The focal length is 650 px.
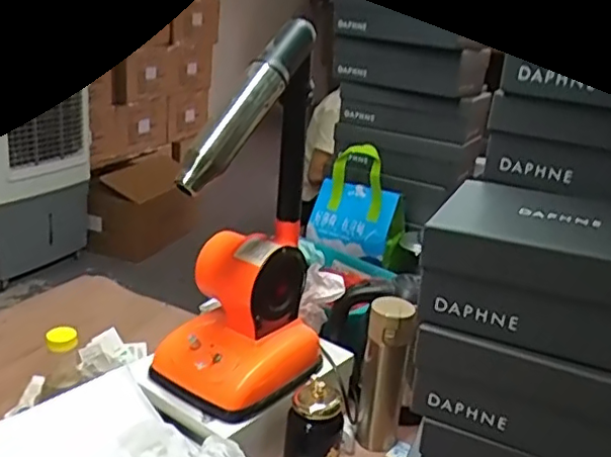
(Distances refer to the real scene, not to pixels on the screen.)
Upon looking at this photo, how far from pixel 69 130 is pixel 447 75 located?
1.954m

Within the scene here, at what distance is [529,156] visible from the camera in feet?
2.153

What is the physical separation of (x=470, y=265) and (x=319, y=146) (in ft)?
5.078

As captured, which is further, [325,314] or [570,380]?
[325,314]

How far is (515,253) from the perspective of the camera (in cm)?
54.0

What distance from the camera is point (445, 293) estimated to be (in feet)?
1.895

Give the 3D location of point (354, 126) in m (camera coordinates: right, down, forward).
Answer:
(0.101, -0.210, 1.346)

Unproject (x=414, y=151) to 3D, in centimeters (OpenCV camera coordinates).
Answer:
(22.0, -15.7, 132.0)

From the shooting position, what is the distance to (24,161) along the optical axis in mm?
2577

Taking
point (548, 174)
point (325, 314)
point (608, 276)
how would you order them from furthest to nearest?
point (325, 314) > point (548, 174) > point (608, 276)

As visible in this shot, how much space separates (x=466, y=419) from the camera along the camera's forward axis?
0.600 metres

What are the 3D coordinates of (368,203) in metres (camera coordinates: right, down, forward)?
(0.126, -0.050, 1.304)

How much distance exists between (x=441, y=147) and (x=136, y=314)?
2.220ft

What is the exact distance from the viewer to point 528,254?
53.4cm

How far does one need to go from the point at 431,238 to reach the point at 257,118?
0.325 m

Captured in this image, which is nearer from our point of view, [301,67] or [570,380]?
[570,380]

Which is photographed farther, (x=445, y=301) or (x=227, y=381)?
(x=227, y=381)

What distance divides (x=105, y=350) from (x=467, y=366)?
642mm

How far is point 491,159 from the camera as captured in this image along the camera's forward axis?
704mm

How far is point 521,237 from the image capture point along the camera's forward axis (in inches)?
24.23

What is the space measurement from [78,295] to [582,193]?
3.144 ft

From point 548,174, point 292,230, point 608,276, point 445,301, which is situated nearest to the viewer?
point 608,276

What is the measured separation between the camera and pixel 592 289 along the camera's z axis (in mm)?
533
